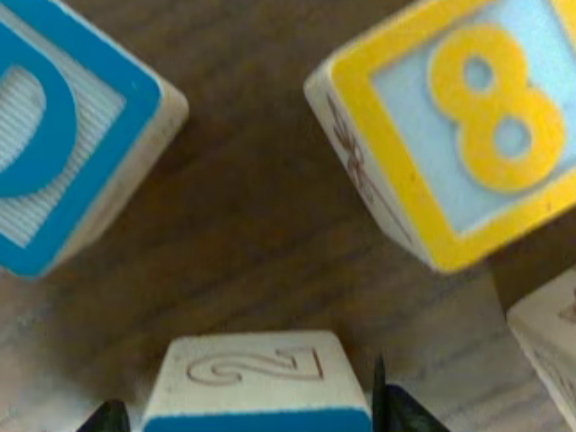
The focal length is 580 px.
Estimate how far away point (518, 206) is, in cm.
6.9
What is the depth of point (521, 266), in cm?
10.2
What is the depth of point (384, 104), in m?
0.067
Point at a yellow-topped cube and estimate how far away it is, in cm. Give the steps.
Position in the image: (478, 106)
Edge pixels: (421, 0), (546, 221)
Size in the image = √((546 - 421)² + (221 - 0)²) = 254 px
Actual size ≈ 3.0 cm
Distance from the camera = focal length × actual size / size in the image = 580 × 3.0 / 254 = 6.9 cm
